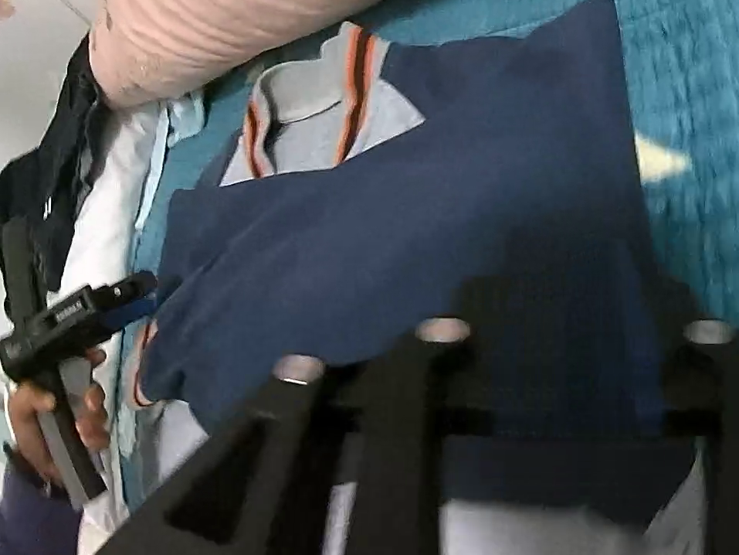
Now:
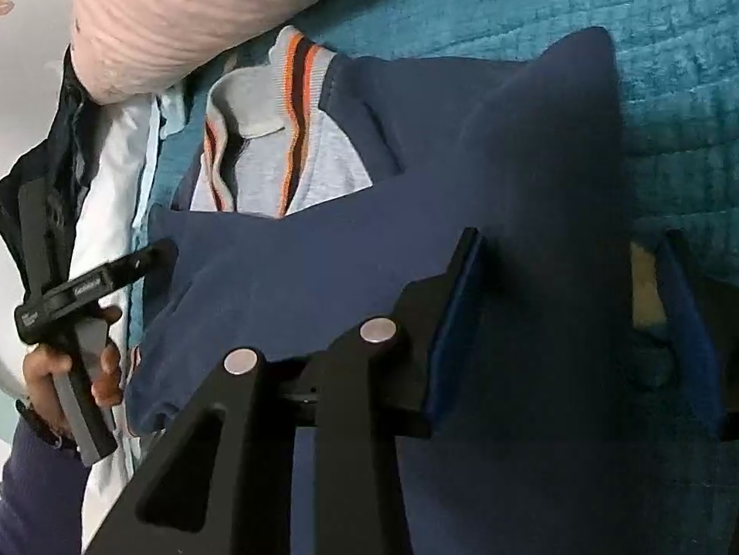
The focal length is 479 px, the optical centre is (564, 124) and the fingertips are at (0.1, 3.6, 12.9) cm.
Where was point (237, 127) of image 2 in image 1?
[277, 114]
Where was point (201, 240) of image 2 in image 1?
[242, 205]
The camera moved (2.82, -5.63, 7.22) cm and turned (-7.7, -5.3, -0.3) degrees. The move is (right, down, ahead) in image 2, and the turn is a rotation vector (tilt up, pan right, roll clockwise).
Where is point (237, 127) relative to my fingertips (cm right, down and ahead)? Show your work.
Same point in image 1: (277, 114)
Lens distortion: too large to triangulate
Depth ≈ 26.3 cm
Right of the camera ≈ -21.7 cm
Down from the camera ≈ 0.2 cm
Offset = (right, down, depth) − fingertips = (-21.7, 0.2, 26.3) − (0.1, 3.6, 12.9) = (-21.8, -3.4, 13.4) cm
Is that point where the fingertips would close? no
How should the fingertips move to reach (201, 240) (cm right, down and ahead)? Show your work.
Same point in image 1: (242, 205)
Lens distortion: too large to triangulate
Depth ≈ 23.4 cm
Right of the camera ≈ -23.2 cm
Down from the camera ≈ 7.4 cm
Offset = (right, down, depth) − fingertips = (-23.2, 7.4, 23.4) − (0.1, 3.6, 12.9) = (-23.3, 3.8, 10.5) cm
Is that point where the fingertips would close? no
